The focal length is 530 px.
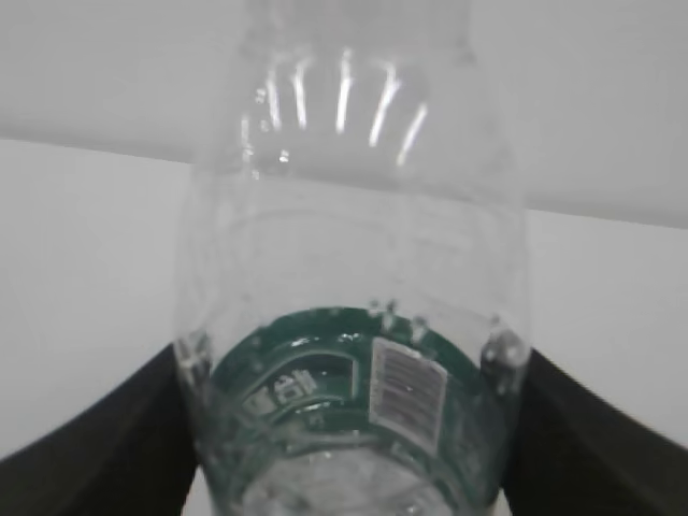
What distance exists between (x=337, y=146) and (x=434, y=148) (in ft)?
0.22

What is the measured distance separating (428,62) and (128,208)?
210mm

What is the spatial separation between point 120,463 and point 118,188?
1.023 feet

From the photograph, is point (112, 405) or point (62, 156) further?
point (62, 156)

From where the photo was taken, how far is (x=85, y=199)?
341 millimetres

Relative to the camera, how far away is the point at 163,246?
0.29 meters

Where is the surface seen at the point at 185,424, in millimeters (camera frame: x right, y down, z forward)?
(-30, 35, 98)

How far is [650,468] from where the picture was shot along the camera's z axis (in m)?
0.07

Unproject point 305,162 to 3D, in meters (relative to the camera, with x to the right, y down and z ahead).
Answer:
(-0.028, -0.052, 0.365)

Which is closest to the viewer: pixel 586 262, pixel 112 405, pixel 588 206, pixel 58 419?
pixel 112 405

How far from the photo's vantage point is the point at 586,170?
1.130ft

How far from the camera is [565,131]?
0.33m

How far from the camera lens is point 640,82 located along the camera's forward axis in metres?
0.31

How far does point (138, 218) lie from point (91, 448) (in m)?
0.27

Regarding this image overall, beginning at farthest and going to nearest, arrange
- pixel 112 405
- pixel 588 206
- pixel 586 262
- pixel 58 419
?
pixel 588 206 → pixel 586 262 → pixel 58 419 → pixel 112 405

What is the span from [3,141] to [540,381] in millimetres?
459

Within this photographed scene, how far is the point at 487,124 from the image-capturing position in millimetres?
341

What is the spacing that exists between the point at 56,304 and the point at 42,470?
20.8cm

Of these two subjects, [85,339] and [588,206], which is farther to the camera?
[588,206]

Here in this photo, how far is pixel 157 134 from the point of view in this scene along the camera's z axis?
41.2 cm

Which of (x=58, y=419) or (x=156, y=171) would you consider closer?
(x=58, y=419)

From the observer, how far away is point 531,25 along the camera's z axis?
1.007 feet

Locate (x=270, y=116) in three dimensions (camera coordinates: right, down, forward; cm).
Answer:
(-5.3, -8.5, 37.2)
